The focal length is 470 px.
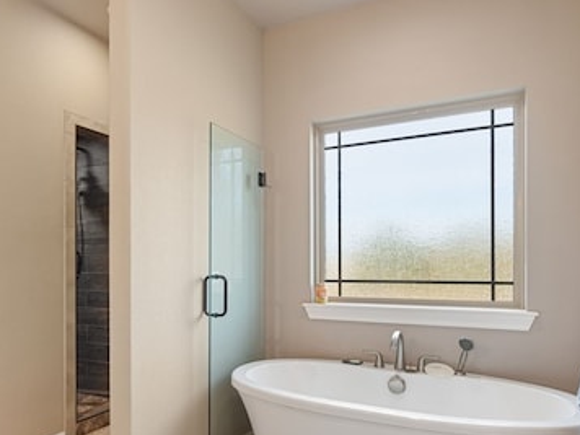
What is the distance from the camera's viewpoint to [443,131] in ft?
9.91

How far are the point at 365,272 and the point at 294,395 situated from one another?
47.7 inches

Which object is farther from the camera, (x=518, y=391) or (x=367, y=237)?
(x=367, y=237)

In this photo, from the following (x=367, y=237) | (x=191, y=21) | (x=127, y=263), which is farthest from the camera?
(x=367, y=237)

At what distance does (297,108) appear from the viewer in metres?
3.26

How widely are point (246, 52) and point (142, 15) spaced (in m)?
1.05

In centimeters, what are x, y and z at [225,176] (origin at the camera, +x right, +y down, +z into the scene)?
(-38, -23, 270)

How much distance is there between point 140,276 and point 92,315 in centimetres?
220

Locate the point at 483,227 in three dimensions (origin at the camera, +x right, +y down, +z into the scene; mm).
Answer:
(1121, 74, 2870)

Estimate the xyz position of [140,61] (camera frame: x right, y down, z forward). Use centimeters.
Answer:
(-71, -72, 221)

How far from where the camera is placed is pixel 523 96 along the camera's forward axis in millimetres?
2801

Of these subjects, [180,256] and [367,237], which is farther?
[367,237]

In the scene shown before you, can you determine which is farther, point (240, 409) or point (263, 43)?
point (263, 43)

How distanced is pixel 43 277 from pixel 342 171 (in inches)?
82.0

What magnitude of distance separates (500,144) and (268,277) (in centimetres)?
163

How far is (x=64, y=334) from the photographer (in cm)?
289

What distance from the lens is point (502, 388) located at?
2.40m

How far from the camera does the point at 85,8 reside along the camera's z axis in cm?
304

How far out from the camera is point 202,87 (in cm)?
270

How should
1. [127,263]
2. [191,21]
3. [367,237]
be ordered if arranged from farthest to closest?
[367,237]
[191,21]
[127,263]

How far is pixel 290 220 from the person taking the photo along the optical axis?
317 centimetres

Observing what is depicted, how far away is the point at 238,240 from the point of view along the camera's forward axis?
2824mm

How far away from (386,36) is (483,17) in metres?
0.53
